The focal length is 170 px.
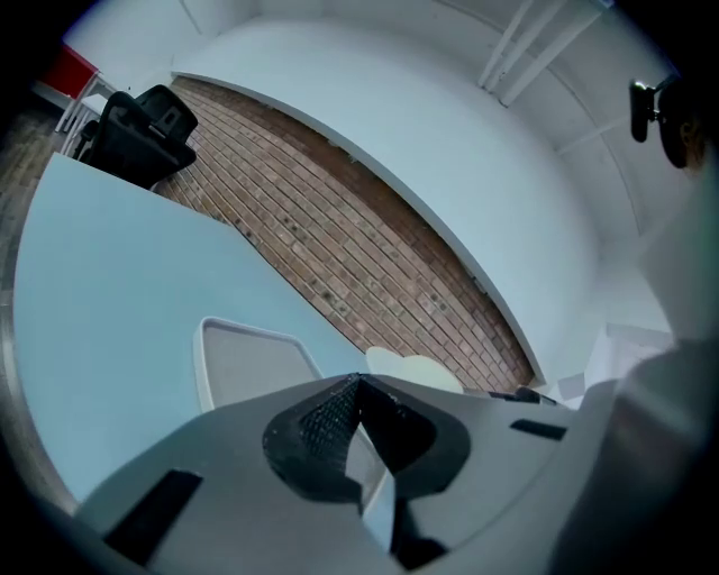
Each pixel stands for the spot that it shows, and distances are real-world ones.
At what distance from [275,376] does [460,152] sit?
1.198m

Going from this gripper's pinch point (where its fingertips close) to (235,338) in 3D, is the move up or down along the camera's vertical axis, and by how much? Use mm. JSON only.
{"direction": "down", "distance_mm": 31}

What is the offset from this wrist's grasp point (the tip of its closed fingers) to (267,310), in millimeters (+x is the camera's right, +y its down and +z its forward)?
(-266, 7, 329)

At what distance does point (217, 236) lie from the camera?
515 mm

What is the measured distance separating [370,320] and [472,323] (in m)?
0.598

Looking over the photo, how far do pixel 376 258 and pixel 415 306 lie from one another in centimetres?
30.8

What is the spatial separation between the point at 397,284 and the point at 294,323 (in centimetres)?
52.1

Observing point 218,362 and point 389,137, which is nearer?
point 218,362

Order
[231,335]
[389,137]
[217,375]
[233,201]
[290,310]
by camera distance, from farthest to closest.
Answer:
[233,201], [389,137], [290,310], [231,335], [217,375]

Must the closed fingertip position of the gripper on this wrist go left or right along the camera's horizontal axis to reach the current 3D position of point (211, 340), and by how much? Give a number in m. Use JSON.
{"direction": "left", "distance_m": 0.226}

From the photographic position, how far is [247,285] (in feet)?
1.480

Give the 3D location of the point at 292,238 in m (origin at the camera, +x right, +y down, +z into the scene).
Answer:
(-0.337, -0.251, 0.795)

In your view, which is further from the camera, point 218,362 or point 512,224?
point 512,224

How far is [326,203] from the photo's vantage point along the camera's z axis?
2.618 feet

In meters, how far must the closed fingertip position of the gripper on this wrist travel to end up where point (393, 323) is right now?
0.754

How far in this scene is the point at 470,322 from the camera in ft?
2.824

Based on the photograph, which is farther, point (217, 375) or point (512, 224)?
point (512, 224)

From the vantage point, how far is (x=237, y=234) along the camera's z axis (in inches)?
28.70

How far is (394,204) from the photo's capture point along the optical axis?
813mm

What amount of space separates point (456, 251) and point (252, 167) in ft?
4.036

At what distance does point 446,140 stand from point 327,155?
2.152 feet

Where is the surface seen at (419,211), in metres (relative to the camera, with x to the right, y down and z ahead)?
(0.289, -0.378, 0.761)

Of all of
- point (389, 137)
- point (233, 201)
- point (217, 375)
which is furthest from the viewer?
point (233, 201)

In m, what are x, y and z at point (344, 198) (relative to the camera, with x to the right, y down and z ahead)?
(-0.081, -0.463, 0.801)

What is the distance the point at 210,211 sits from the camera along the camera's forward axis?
76.1 centimetres

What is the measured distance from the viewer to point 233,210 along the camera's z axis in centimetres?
77.1

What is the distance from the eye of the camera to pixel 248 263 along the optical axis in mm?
583
